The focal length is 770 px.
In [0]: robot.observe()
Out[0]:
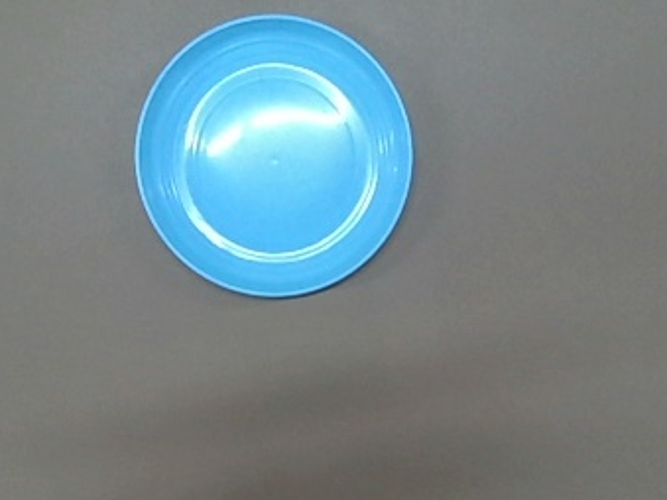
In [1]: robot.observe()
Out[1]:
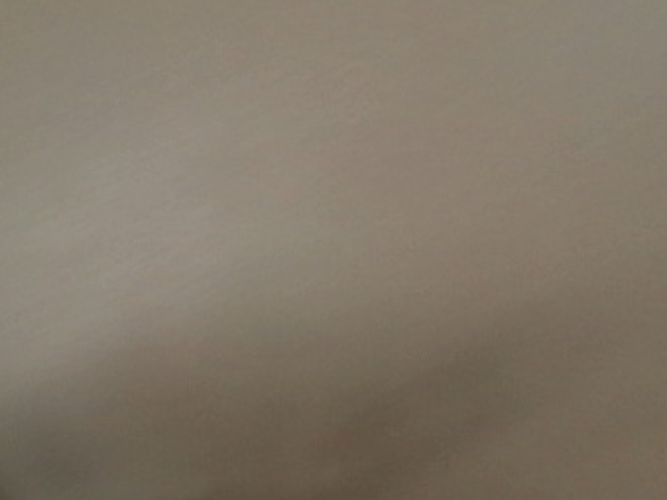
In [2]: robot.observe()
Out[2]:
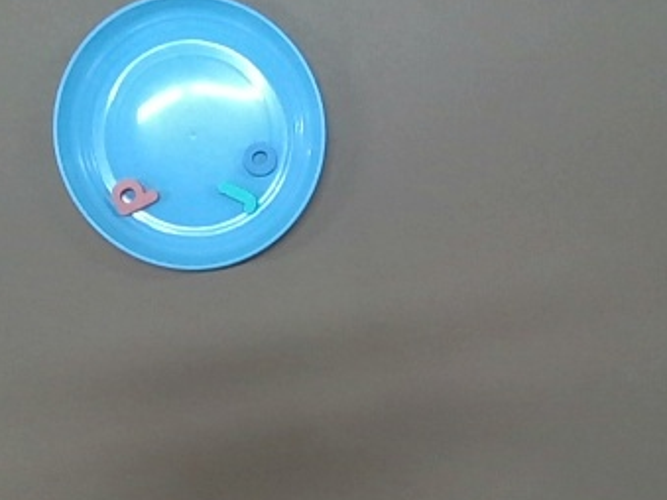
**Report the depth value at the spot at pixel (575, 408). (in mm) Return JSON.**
{"estimate_mm": 621}

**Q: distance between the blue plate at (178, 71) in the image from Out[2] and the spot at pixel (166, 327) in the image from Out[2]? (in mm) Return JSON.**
{"estimate_mm": 194}

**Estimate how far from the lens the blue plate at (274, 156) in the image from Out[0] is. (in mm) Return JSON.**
{"estimate_mm": 564}

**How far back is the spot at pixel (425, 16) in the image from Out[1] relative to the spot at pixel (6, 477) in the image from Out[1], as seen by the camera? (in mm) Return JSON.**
{"estimate_mm": 40}

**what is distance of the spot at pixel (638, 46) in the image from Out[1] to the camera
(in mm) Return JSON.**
{"estimate_mm": 254}

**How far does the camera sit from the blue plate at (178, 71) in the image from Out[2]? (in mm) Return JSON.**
{"estimate_mm": 568}

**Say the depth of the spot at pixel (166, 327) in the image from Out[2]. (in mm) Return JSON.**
{"estimate_mm": 590}

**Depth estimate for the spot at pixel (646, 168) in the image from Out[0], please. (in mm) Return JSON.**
{"estimate_mm": 580}

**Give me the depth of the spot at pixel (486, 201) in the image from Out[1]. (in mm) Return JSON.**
{"estimate_mm": 238}

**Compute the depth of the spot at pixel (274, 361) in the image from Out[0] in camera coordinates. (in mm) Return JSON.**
{"estimate_mm": 574}

